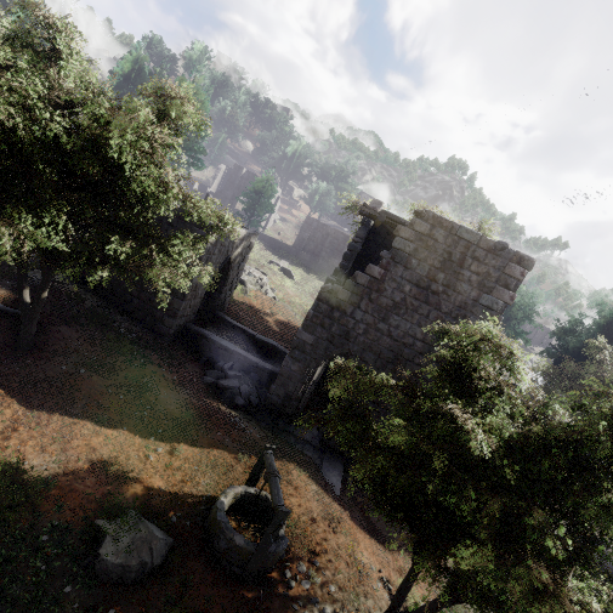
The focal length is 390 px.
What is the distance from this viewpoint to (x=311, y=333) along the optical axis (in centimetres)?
1478

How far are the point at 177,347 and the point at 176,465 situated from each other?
6592mm

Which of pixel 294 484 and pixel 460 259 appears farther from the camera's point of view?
pixel 460 259

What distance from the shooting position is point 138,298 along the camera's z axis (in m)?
15.8

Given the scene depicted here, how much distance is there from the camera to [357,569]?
10435mm

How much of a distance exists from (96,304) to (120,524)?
32.2 feet

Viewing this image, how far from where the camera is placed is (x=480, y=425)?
615cm

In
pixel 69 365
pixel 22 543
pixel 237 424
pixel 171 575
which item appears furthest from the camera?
pixel 237 424

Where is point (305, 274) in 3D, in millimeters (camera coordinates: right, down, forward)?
(-247, -3628, 45344)

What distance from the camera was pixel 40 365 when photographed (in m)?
10.6

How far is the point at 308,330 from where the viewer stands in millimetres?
14776

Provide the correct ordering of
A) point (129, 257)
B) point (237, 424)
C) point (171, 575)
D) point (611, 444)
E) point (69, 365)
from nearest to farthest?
point (611, 444)
point (171, 575)
point (129, 257)
point (69, 365)
point (237, 424)

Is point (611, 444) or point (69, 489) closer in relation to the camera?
point (611, 444)

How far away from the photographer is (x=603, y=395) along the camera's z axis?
24.5 ft

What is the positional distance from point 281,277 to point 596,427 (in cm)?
3276

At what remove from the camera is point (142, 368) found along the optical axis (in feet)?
42.7

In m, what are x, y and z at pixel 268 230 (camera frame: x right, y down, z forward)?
(-5.38, -10.63, 54.36)

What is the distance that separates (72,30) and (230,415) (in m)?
11.5

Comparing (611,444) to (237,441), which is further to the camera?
(237,441)

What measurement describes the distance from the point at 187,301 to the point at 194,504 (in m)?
8.49

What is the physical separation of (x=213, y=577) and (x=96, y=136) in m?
9.28

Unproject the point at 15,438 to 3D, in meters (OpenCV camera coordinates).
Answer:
(-6.58, 2.99, 8.43)

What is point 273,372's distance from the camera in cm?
1636
